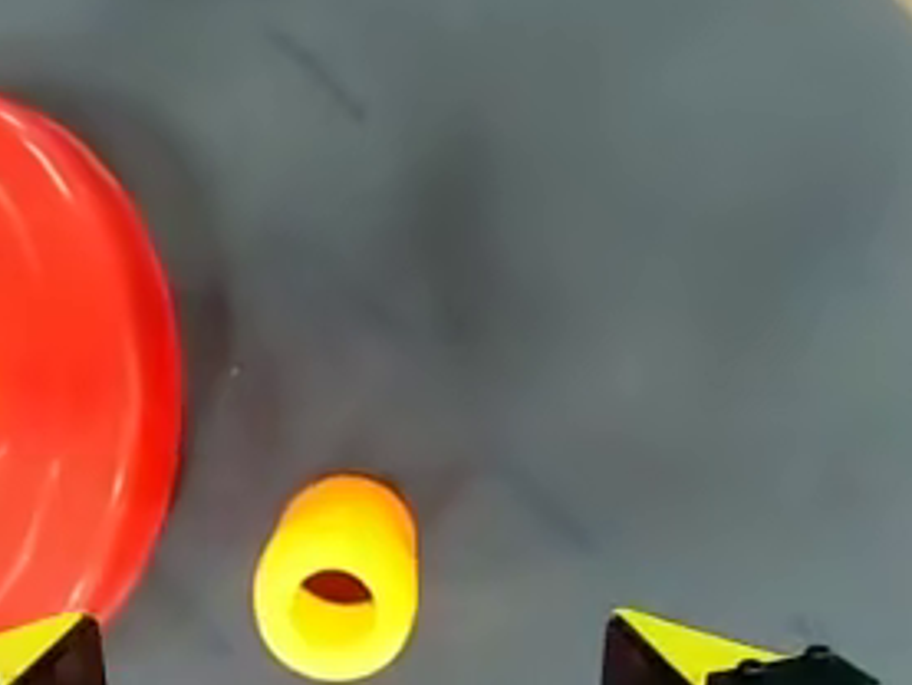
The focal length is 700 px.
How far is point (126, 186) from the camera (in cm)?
16.5
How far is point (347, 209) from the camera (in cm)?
16.5
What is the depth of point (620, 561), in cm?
16.2
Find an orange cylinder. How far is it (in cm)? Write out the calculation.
Location: (334, 591)
Edge pixels: (255, 577), (416, 577)
Apparent size = 416 - 255 = 161 px
True size ~ 2.7 cm
Distance = focal length * true size / apparent size = 700 * 2.7 / 161 = 11.7 cm
